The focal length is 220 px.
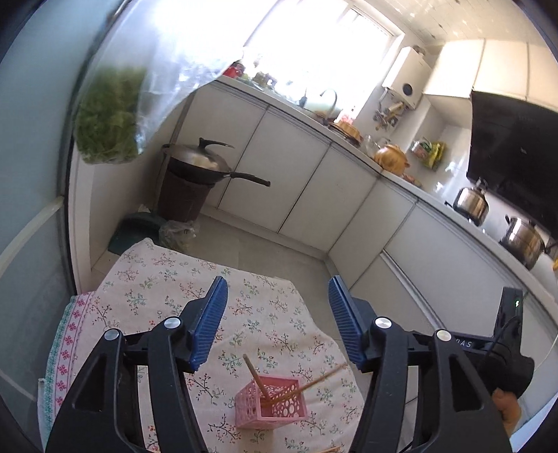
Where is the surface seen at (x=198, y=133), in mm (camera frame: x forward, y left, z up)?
(996, 415, 477)

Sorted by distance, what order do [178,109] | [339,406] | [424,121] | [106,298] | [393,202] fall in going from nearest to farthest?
1. [106,298]
2. [339,406]
3. [178,109]
4. [393,202]
5. [424,121]

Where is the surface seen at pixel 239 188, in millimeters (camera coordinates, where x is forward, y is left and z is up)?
(1191, 223, 211)

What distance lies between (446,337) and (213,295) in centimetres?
11.0

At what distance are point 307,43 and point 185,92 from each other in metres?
1.794

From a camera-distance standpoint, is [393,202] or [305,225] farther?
[305,225]

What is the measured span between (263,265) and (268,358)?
30.81 inches

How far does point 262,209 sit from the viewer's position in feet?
4.201

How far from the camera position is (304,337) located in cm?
48.0

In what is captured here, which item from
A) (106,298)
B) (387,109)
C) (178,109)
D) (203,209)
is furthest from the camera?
(387,109)

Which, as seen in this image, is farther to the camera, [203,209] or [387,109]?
[387,109]

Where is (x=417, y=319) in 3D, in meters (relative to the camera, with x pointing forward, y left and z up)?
(0.707, -0.574, -0.384)

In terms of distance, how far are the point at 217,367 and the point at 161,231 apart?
0.587m

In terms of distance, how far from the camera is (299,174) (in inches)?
47.19

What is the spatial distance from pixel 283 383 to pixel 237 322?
191 millimetres

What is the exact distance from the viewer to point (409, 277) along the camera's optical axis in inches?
33.03

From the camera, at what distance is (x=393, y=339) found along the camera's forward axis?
0.066m

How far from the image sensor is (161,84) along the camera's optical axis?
0.457 ft

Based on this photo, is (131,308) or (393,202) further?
(393,202)

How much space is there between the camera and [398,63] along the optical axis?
1253 mm

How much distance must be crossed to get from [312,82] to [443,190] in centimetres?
132.7

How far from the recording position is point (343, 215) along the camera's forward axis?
1370mm

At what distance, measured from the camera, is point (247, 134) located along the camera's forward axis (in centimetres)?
104.9
